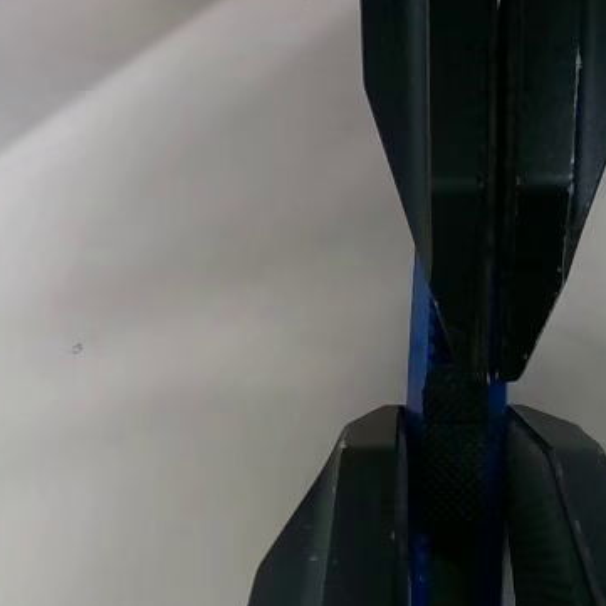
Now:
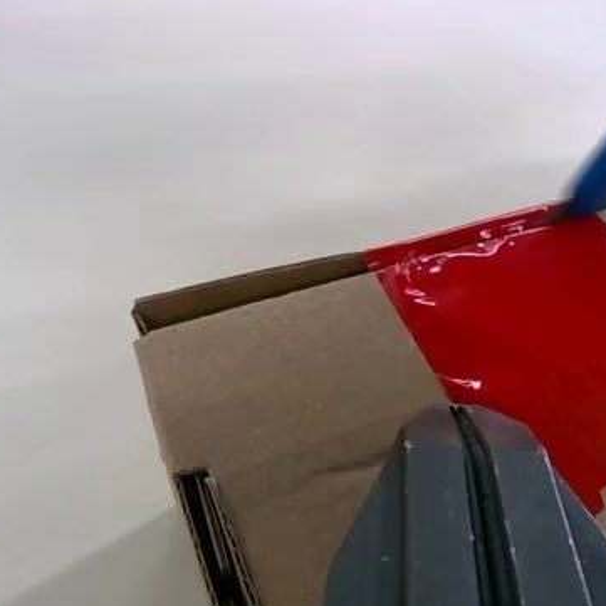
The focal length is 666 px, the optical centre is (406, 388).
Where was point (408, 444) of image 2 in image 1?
on the gripper
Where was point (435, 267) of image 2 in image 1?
out of view
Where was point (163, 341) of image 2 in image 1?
out of view
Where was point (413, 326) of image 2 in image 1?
out of view
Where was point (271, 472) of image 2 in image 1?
out of view
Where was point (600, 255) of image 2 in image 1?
out of view
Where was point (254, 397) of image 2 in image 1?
out of view
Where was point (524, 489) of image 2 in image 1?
on the gripper
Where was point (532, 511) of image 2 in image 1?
on the gripper
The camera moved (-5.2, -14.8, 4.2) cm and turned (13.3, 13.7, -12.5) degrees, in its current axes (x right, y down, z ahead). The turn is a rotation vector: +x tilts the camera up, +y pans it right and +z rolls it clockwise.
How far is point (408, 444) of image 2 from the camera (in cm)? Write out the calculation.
In image 1: it moves with the camera, so can't triangulate
Depth ≈ 7.7 cm
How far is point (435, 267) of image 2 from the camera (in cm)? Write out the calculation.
In image 1: out of view, so can't triangulate
Depth ≈ 12.9 cm
